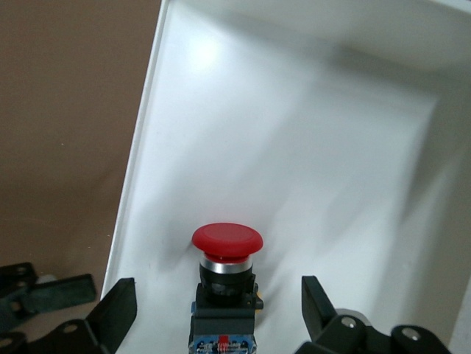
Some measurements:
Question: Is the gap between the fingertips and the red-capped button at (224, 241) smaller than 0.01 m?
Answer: nope

